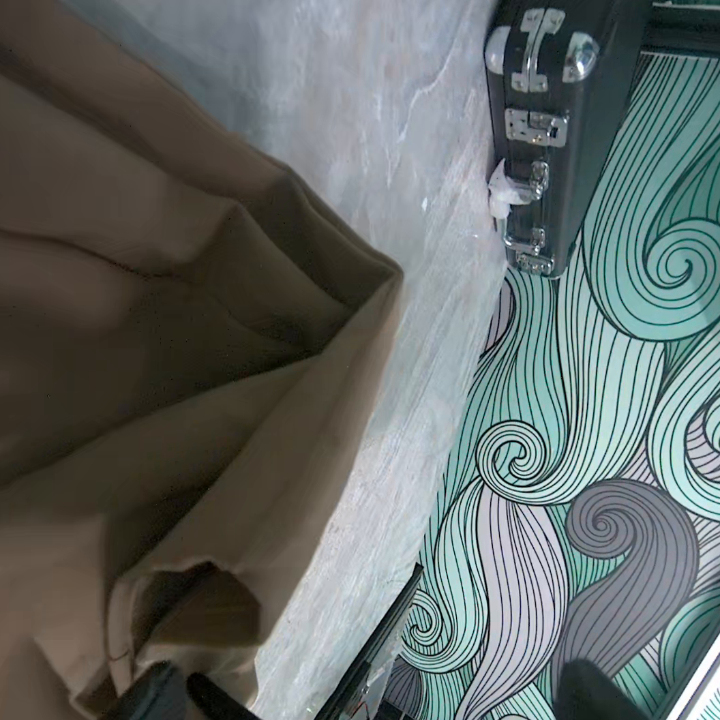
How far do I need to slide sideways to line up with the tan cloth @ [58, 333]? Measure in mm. 73 millimeters to the left
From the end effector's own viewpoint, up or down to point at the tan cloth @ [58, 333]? up
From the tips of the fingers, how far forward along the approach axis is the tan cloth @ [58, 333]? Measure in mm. 40 millimeters
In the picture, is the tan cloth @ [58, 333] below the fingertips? no
